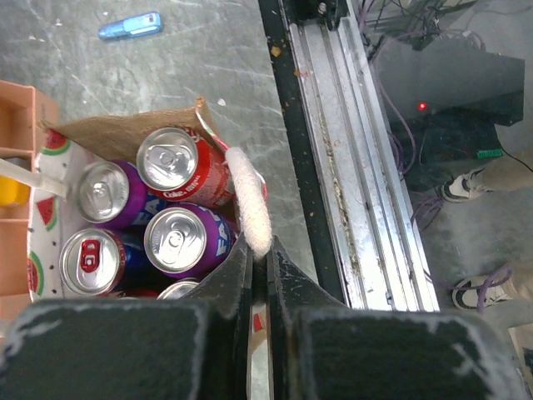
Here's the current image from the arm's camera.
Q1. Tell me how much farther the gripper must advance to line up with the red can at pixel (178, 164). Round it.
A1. ~11 cm

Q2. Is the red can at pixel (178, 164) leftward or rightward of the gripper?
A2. left

